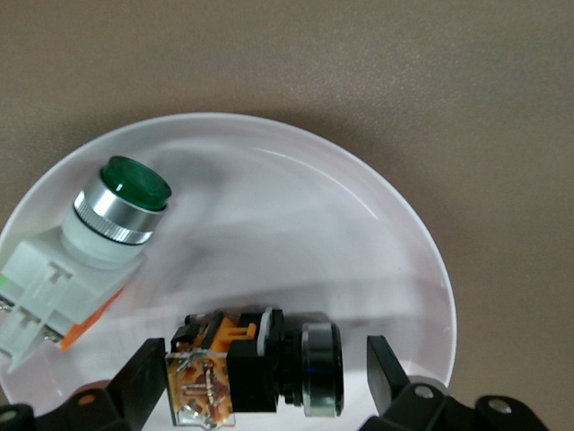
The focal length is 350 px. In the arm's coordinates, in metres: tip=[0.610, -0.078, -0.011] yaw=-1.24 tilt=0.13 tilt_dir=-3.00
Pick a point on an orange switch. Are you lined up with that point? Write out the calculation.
Orange switch: at (256, 365)
Spot straight below the gripper: (266, 343)
Error right in the picture ≈ -0.001 m
Error up in the picture ≈ 0.014 m (measured in the arm's xy plane; from this camera angle, the point appears below the landing spot)
Picture right, in the arm's axes = (cos(yaw), sin(yaw)) = (cos(-1.24), sin(-1.24)) = (0.325, -0.946)
Picture up, in the arm's axes = (-sin(yaw), cos(yaw)) = (0.946, 0.325)
Move = error right × picture right + error up × picture up = -0.001 × (0.325, -0.946) + 0.014 × (0.946, 0.325) = (0.013, 0.005) m
New position = tip + move = (0.610, -0.078) + (0.013, 0.005) = (0.623, -0.073) m
Distance to move = √(0.013² + 0.005²) = 0.014 m
Lined up (within 0.02 m)? 0.014 < 0.02, so yes
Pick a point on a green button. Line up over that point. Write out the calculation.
Green button: at (94, 247)
Spot straight below the gripper: (266, 343)
Error right in the picture ≈ -0.052 m
Error up in the picture ≈ 0.061 m
Picture right, in the arm's axes = (cos(yaw), sin(yaw)) = (cos(-1.24), sin(-1.24)) = (0.325, -0.946)
Picture up, in the arm's axes = (-sin(yaw), cos(yaw)) = (0.946, 0.325)
Move = error right × picture right + error up × picture up = -0.052 × (0.325, -0.946) + 0.061 × (0.946, 0.325) = (0.041, 0.069) m
New position = tip + move = (0.610, -0.078) + (0.041, 0.069) = (0.651, -0.009) m
Distance to move = √(0.041² + 0.069²) = 0.080 m
Lined up to begin with (within 0.02 m)? 0.080 ≥ 0.02, so no
